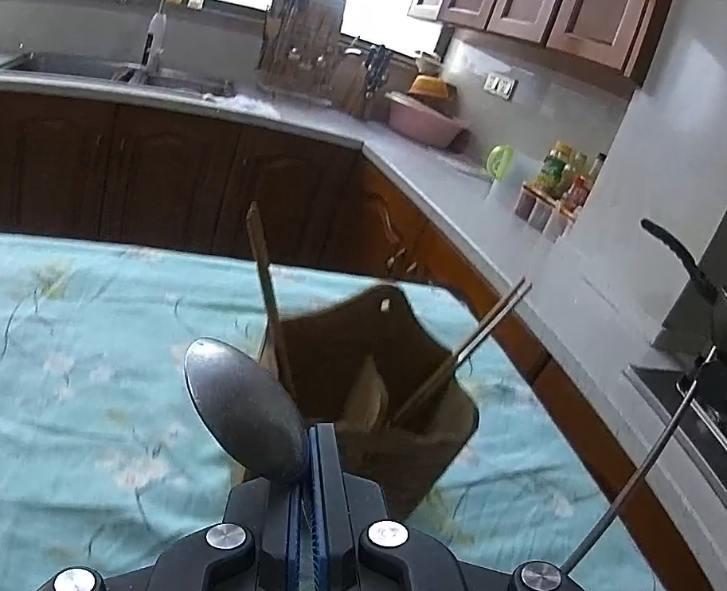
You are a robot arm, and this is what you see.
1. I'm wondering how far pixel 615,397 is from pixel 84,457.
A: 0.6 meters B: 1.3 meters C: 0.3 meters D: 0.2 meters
A: 0.6 meters
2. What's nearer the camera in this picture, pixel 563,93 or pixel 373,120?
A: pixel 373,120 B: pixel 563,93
B: pixel 563,93
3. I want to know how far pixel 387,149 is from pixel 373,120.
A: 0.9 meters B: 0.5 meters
B: 0.5 meters
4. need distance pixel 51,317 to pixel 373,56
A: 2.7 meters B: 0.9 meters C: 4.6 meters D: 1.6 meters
D: 1.6 meters
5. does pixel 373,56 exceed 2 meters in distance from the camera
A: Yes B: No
B: No
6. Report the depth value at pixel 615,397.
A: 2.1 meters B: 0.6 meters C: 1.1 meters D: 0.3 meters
B: 0.6 meters
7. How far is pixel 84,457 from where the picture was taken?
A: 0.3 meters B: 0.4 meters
A: 0.3 meters
